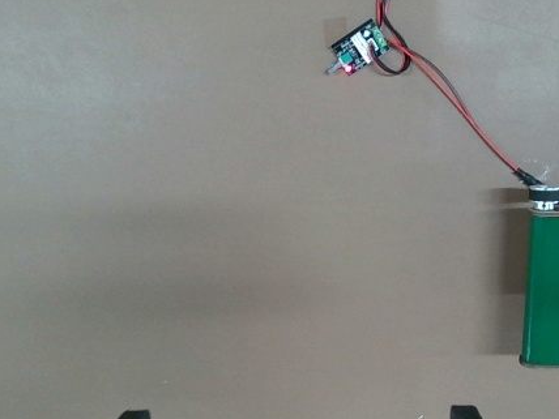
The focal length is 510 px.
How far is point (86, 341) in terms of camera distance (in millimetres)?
616

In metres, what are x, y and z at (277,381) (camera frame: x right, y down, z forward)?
(-0.002, 0.202, 0.588)

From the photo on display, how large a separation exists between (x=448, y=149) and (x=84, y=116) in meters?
0.390

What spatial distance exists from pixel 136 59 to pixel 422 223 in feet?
1.139

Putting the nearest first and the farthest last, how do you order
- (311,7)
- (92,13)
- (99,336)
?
(311,7)
(92,13)
(99,336)

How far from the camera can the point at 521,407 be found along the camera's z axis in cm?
54.8

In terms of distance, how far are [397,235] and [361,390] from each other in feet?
0.621

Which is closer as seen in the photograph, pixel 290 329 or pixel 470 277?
pixel 470 277

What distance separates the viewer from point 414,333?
0.553m

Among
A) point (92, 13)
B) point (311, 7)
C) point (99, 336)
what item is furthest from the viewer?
point (99, 336)

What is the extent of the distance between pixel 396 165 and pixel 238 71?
191mm

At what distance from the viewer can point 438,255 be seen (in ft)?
1.755

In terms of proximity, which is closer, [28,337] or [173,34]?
[173,34]

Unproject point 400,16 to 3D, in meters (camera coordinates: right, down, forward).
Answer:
(0.121, -0.193, 0.502)

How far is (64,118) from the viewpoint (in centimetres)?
57.4

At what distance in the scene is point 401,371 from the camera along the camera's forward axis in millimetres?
563

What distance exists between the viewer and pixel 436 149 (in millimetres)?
517

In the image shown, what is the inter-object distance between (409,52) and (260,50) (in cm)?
15.2

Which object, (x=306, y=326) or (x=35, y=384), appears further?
(x=35, y=384)

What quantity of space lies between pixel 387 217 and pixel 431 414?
24.1 cm

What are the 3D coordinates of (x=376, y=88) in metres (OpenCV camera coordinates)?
(0.101, -0.125, 0.517)

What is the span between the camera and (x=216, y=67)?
54.0cm

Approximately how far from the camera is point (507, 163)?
1.660 ft
